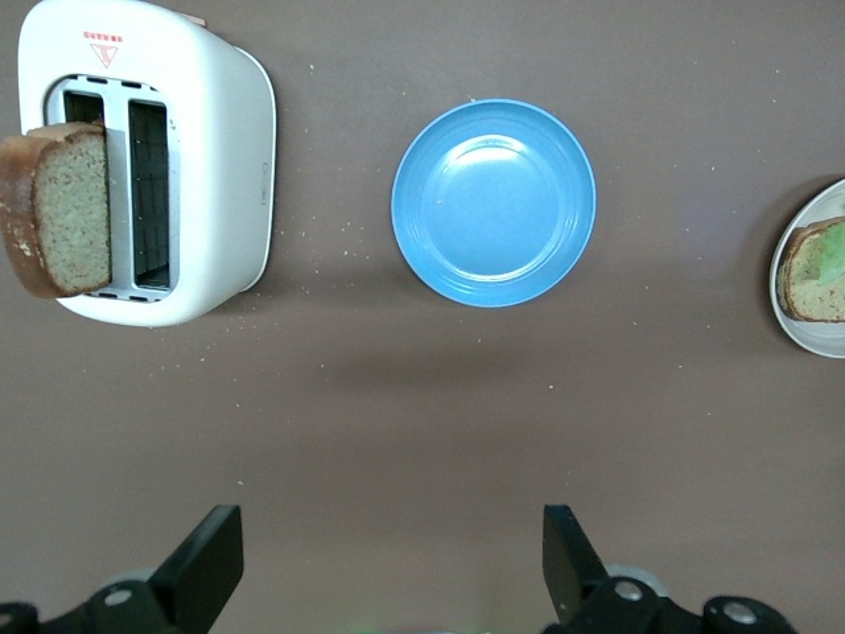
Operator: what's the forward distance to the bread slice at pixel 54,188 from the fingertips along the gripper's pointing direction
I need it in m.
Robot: About 0.149 m, forward only.
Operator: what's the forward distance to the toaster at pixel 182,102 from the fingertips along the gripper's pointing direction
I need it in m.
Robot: About 0.191 m, forward only.
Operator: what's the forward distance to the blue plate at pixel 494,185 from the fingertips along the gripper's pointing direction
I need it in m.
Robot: About 0.357 m, forward only.
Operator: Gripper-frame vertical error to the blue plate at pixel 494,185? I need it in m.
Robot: Move 0.168 m up.
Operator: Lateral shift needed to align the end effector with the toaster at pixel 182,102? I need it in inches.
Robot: My estimate is 6.0 in to the left.
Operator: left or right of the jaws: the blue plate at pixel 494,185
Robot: I'm going with right.
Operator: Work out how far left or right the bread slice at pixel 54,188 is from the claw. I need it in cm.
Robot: Should be 21.2 cm to the left.
